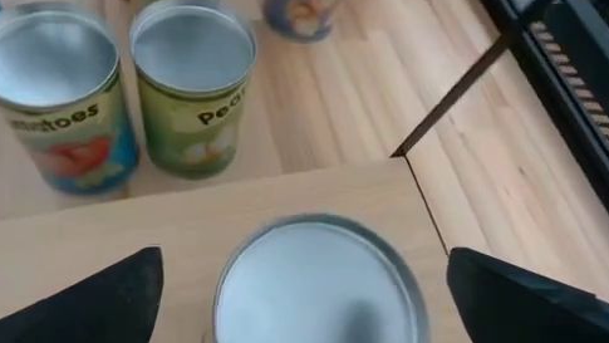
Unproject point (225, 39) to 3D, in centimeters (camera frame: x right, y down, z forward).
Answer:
(-4.4, -7.3, 22.8)

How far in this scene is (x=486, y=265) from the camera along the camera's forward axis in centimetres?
9.4

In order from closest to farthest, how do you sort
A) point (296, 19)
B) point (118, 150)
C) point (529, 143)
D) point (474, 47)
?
1. point (118, 150)
2. point (296, 19)
3. point (529, 143)
4. point (474, 47)

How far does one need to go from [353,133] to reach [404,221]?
105 mm

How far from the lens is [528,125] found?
39.7 cm

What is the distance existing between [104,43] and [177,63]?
3.8 centimetres

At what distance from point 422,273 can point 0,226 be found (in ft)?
0.770

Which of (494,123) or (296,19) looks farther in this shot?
(494,123)

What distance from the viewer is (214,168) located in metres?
0.281

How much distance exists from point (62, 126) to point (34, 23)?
0.057m

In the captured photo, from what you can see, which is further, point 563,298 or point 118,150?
point 118,150

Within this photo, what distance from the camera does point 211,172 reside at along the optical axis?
283mm

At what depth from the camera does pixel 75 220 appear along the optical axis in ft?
0.684

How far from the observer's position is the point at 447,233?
0.319 metres

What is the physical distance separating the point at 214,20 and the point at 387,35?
223mm

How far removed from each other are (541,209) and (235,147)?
0.261 metres

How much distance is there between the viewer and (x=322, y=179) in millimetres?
260

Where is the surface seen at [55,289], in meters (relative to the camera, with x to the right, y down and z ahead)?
(-0.124, 0.059, 0.191)

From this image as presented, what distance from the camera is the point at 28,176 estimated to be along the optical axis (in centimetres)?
25.6

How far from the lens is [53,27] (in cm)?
20.3

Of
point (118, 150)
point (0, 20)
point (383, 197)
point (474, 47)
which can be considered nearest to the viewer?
point (0, 20)

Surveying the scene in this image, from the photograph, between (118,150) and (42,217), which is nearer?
(42,217)

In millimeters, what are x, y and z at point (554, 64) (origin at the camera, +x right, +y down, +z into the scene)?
(243, -104, 421)
